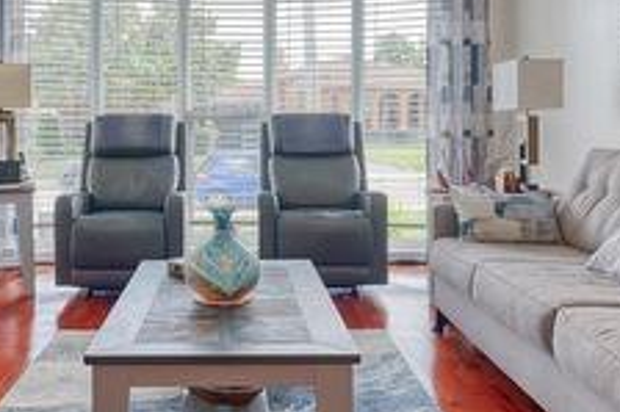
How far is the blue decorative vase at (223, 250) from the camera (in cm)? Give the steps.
Endpoints: (222, 205), (222, 306)
Physical size ≈ 31.1 cm
Apparent size = 306 - 205 = 101 px
Focal length ≈ 870 px
Depth = focal length · physical size / apparent size = 870 · 31.1 / 101 = 267.9 cm
